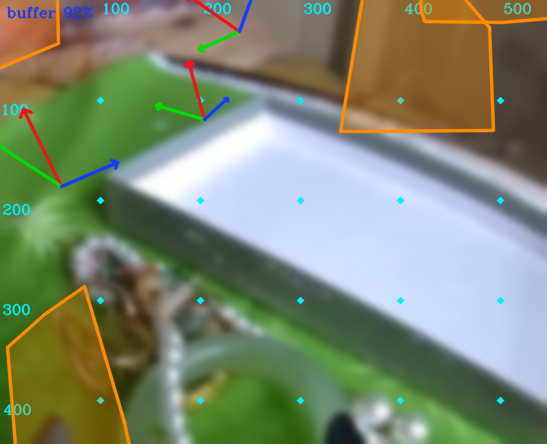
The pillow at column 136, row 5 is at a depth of 858 millimetres.
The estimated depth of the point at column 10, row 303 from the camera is 182 millimetres.
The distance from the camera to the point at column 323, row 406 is 144 millimetres.
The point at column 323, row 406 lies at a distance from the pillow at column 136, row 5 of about 936 millimetres.
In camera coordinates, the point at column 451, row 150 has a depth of 403 millimetres.
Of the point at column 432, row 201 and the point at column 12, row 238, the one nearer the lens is the point at column 12, row 238.
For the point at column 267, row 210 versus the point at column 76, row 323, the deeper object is the point at column 267, row 210.
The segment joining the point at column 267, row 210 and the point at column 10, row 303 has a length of 150 millimetres.
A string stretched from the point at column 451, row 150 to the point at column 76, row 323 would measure 357 millimetres.
